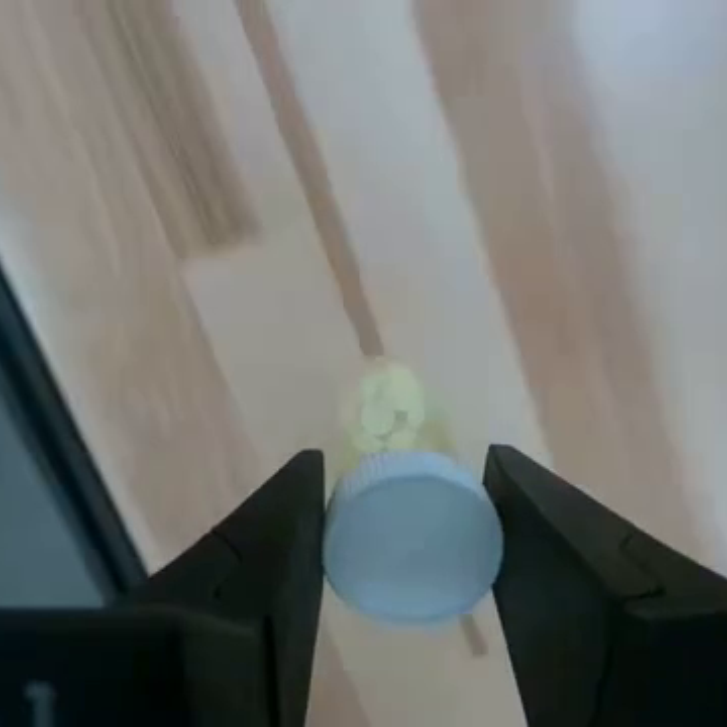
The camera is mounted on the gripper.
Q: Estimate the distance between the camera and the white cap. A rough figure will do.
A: About 9cm
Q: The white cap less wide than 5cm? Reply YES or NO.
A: YES
